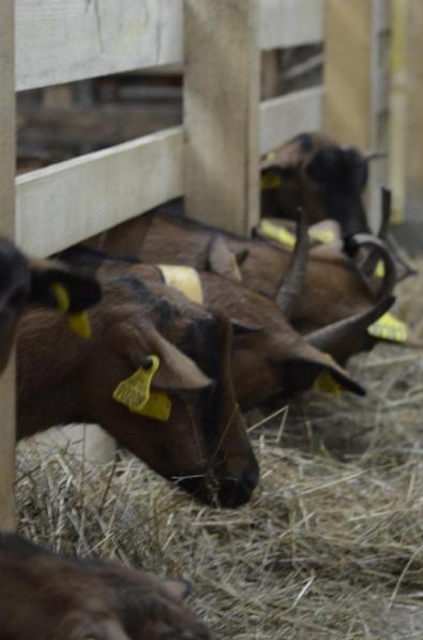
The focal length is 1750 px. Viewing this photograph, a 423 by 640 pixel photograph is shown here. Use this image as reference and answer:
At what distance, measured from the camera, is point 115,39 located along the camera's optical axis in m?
5.35

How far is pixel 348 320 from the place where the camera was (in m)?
6.34

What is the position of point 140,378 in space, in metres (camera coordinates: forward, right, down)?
(4.69, -0.19, 0.16)

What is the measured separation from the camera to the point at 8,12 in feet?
12.9

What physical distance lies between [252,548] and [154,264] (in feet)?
4.25

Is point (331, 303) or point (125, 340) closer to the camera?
point (125, 340)

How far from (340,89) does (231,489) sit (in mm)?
4467

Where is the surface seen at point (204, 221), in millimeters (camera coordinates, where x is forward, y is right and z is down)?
(6750, -29, -379)

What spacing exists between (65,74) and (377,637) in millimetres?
1734

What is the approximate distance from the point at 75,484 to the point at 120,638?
67.9 inches

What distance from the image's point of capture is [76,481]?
15.9 feet

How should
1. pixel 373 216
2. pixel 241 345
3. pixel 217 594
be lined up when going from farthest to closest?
pixel 373 216, pixel 241 345, pixel 217 594

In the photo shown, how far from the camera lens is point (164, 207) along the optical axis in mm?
6506

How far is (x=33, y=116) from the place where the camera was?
10.4 m

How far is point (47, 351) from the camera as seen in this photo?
189 inches

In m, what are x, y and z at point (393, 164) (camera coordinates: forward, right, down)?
(11.17, 1.16, -0.99)

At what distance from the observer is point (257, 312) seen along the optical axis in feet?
19.2

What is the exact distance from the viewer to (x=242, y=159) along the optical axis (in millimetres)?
6696

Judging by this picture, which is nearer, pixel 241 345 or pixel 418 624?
pixel 418 624

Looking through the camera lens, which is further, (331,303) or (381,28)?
(381,28)

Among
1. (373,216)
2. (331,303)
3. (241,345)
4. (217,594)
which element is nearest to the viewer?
(217,594)

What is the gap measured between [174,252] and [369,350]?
114cm

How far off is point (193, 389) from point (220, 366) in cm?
30
